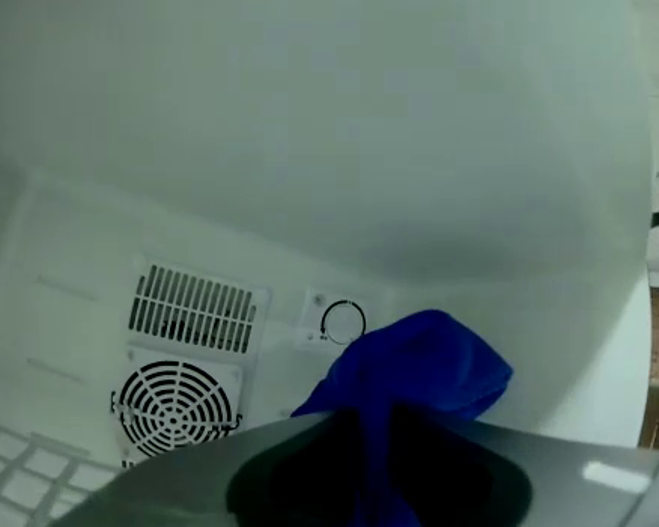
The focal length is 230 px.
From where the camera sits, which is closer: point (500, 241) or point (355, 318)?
point (500, 241)

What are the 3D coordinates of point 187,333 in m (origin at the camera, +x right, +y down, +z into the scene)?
(-0.103, 0.047, 0.149)

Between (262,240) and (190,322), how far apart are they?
8.0cm

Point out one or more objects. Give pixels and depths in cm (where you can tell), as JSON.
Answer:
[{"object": "round fan grille", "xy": [173, 408], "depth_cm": 12.6}, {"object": "slotted vent", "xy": [191, 306], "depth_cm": 15.4}, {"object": "bunched blue cloth", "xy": [406, 374]}]

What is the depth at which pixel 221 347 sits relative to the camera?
6.18 inches

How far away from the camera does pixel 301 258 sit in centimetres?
18.7

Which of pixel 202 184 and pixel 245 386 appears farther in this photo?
pixel 245 386

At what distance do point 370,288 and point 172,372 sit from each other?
0.175 m

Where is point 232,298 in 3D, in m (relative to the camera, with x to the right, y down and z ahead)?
(-0.074, 0.025, 0.167)

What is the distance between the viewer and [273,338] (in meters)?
0.174

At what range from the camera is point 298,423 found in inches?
3.16

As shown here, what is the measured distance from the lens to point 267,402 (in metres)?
0.159

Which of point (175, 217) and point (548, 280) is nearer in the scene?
point (548, 280)

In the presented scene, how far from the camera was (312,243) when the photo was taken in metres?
0.160

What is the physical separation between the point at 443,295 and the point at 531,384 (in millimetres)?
96

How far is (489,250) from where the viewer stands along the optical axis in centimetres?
10.4

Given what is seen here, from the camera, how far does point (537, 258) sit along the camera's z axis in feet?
0.296

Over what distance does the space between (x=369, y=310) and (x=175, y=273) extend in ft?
0.542
